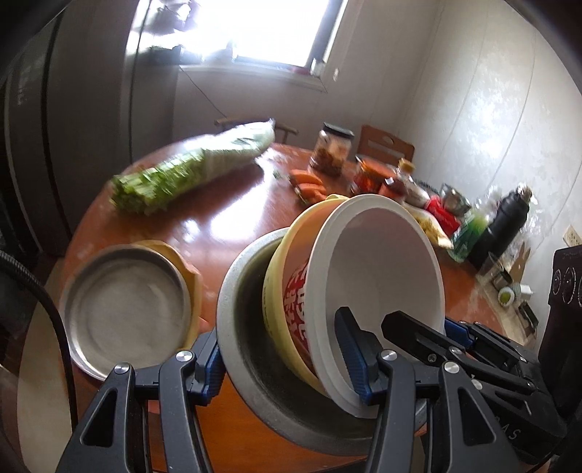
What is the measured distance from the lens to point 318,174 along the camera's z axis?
0.604 meters

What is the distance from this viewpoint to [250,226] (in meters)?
0.351

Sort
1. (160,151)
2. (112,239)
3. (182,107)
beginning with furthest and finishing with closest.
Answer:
(182,107) > (160,151) > (112,239)

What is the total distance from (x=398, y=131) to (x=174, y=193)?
64.93 inches

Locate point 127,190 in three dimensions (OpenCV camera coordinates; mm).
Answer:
(-253, -100, 272)

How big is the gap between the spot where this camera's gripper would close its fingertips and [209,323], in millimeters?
126

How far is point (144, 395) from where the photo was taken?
0.196 ft

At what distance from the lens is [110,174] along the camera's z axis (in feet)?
2.112

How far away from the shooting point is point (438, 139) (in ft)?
3.292

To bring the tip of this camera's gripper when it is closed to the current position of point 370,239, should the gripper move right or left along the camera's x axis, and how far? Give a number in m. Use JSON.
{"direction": "right", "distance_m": 0.049}

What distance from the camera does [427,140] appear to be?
109.3 cm

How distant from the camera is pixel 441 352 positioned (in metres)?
0.086

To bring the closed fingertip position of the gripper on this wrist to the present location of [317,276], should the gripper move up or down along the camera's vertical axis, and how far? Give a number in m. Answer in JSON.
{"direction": "up", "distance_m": 0.027}

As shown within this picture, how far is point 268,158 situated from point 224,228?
1.185 feet

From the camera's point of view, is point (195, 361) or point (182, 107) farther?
point (182, 107)

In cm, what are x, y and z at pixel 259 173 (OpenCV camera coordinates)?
(-7.1, -19.3, 50.6)

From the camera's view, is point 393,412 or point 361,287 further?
point 361,287

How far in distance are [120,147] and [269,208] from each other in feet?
2.287

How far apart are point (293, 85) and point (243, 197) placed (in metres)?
1.144

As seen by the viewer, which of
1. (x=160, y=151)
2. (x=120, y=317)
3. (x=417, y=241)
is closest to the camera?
(x=417, y=241)

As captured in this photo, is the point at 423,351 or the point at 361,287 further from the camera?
the point at 361,287

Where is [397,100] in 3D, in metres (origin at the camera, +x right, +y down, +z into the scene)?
(0.773, -1.091, 1.167)

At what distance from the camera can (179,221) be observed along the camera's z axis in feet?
1.037

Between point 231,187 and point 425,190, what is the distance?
695 mm

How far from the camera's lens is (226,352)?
3.22 inches

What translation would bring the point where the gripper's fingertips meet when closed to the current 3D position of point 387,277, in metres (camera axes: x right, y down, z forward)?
(0.065, -0.019, 0.007)

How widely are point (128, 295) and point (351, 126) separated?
1.569m
